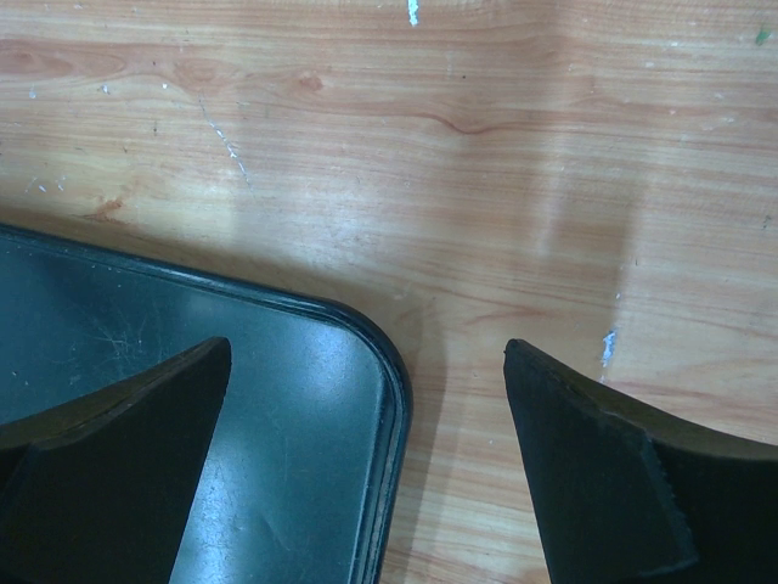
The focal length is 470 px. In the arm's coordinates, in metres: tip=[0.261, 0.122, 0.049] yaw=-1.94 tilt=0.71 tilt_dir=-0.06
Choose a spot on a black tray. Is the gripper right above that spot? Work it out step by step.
Black tray: pixel (298, 487)
Spot straight below the gripper: (376, 338)
Error right in the picture: about -0.043 m
Error up in the picture: about -0.081 m
Picture right, in the arm's axes = (cos(yaw), sin(yaw)) = (cos(-1.94), sin(-1.94)) = (-0.361, -0.933)
Picture up, in the arm's axes = (-sin(yaw), cos(yaw)) = (0.933, -0.361)
Move = error right * picture right + error up * picture up = -0.043 * (-0.361, -0.933) + (-0.081) * (0.933, -0.361) = (-0.060, 0.069) m
Goal = tip + move = (0.261, 0.122) + (-0.060, 0.069) = (0.201, 0.191) m
Distance to move = sqrt((-0.060)^2 + 0.069^2) = 0.091 m
Lined up (within 0.02 m)? 0.091 >= 0.02, so no
